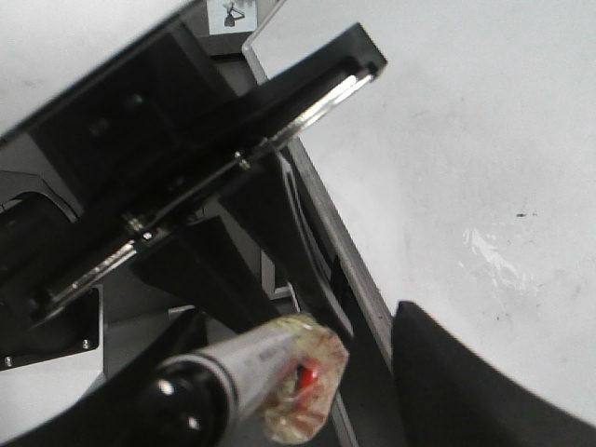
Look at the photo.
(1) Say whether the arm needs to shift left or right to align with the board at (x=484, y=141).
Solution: right
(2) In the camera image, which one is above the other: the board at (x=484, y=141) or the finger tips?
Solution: the board at (x=484, y=141)
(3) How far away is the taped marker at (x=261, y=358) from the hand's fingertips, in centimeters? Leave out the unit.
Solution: 3.2
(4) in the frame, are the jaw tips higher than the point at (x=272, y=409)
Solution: yes
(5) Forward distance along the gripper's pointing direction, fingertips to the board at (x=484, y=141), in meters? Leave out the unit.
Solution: 0.272
